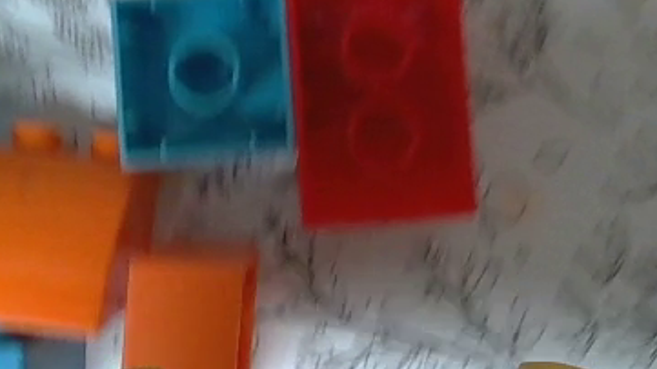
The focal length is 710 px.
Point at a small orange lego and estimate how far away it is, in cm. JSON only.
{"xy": [40, 228], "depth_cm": 12.0}
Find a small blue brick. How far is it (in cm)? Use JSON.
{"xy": [202, 51], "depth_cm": 13.1}
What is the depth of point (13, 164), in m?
0.124
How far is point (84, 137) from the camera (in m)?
0.149
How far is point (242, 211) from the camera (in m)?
0.150
